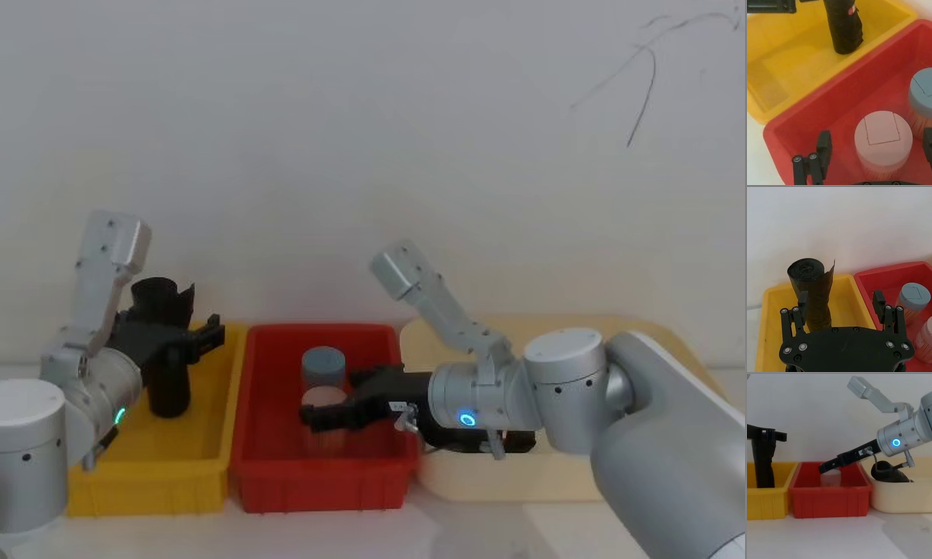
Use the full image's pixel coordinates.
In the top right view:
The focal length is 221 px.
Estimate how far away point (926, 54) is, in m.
0.32
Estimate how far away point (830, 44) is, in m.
0.36
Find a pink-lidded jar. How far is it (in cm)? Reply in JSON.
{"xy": [884, 129], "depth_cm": 19.4}
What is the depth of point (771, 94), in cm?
31.9
